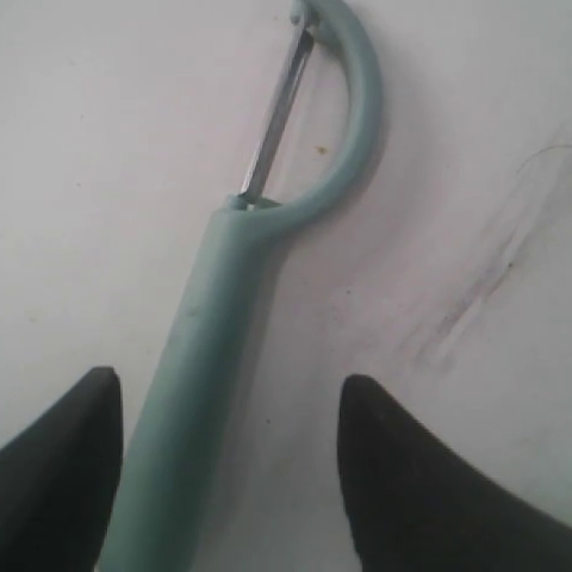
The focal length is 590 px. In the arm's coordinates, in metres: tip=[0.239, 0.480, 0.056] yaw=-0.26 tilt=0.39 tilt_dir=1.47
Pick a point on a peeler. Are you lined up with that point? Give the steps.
Peeler: at (206, 359)
Going straight down, the gripper lands at: (236, 386)
Offset right in the image ≈ -0.007 m
Offset up in the image ≈ 0.007 m
Image right, in the arm's axes = (cos(yaw), sin(yaw)) = (cos(-0.26), sin(-0.26)) = (0.966, -0.257)
Image up, in the arm's axes = (-sin(yaw), cos(yaw)) = (0.257, 0.966)
Move = offset right × image right + offset up × image up = -0.007 × (0.966, -0.257) + 0.007 × (0.257, 0.966) = (-0.005, 0.009) m
Target = tip + move = (0.239, 0.480) + (-0.005, 0.009) = (0.234, 0.489) m
Length of the move = √((-0.005)² + 0.009²) = 0.010 m
Lined up (within 0.02 m)? 0.010 < 0.02, so yes
